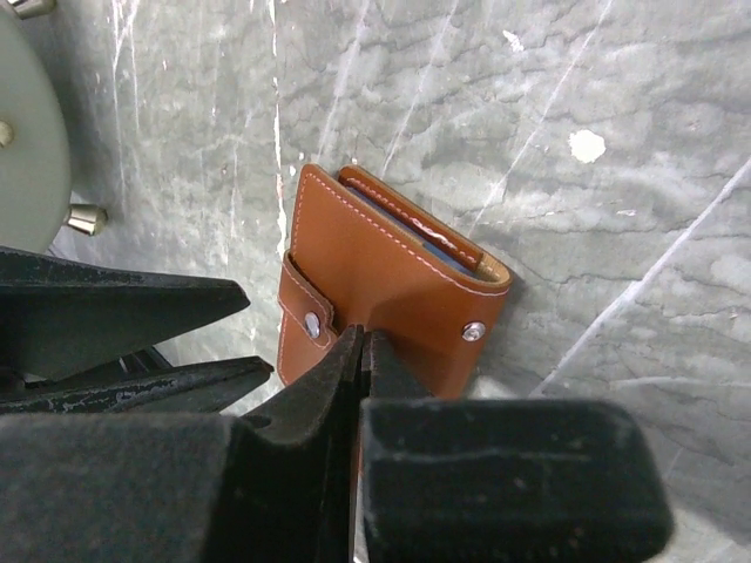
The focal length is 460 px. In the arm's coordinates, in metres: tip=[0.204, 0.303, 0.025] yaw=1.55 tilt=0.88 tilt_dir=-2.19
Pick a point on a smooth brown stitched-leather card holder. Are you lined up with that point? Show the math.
Smooth brown stitched-leather card holder: at (373, 263)
Spot straight below the gripper: (405, 314)
Error right in the picture ≈ 0.000 m
Error up in the picture ≈ 0.023 m
Picture right, in the arm's axes = (cos(yaw), sin(yaw)) = (cos(1.55), sin(1.55)) = (0.021, 1.000)
Picture up, in the arm's axes = (-sin(yaw), cos(yaw)) = (-1.000, 0.021)
Move = error right × picture right + error up × picture up = 0.000 × (0.021, 1.000) + 0.023 × (-1.000, 0.021) = (-0.023, 0.000) m
New position = tip + move = (0.204, 0.303) + (-0.023, 0.000) = (0.181, 0.303) m
Distance to move = √((-0.023)² + 0.000²) = 0.023 m
Lined up (within 0.02 m)? 0.023 ≥ 0.02, so no
